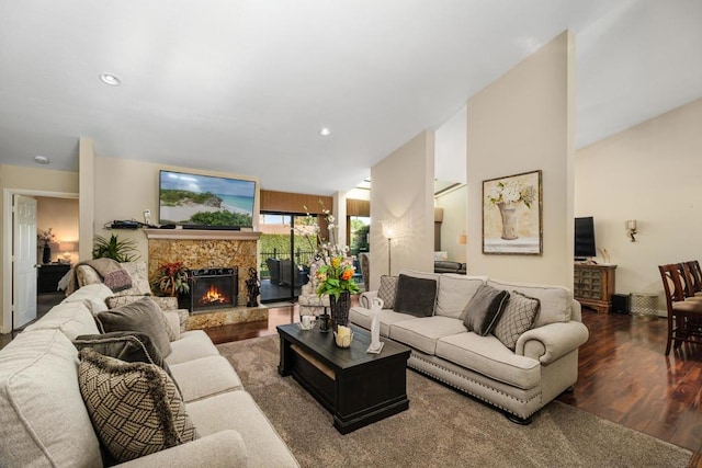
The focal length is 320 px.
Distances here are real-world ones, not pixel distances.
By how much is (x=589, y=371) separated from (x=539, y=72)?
329cm

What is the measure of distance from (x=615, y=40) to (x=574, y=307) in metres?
3.23

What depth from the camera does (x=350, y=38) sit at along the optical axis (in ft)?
10.3

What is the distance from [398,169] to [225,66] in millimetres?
3164

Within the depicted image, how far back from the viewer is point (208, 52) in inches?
120

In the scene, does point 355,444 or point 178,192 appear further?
point 178,192

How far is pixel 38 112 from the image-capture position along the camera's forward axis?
3434 mm

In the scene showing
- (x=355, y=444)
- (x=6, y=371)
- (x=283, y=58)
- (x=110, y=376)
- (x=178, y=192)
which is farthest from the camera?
(x=178, y=192)

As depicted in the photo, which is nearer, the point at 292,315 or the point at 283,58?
the point at 283,58

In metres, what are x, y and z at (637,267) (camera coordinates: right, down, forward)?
(5.08, 0.60, 5.63)

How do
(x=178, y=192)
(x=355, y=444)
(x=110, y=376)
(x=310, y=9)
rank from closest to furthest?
(x=110, y=376) → (x=355, y=444) → (x=310, y=9) → (x=178, y=192)

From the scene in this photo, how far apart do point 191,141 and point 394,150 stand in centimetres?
320

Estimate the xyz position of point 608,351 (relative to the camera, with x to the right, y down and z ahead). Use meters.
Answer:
(3.04, 1.39, 3.77)

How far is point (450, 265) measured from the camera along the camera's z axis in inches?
292

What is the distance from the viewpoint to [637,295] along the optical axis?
5.48 meters

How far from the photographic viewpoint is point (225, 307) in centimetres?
538

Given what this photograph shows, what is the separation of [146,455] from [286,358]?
2.05m

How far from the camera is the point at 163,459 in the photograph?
100 cm

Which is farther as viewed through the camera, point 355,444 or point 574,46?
point 574,46

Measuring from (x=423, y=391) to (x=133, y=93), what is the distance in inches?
164

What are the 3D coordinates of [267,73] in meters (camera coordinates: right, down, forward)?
(-0.91, -1.74, 3.46)

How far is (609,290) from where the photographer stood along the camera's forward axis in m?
5.75

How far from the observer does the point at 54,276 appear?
7.29 meters
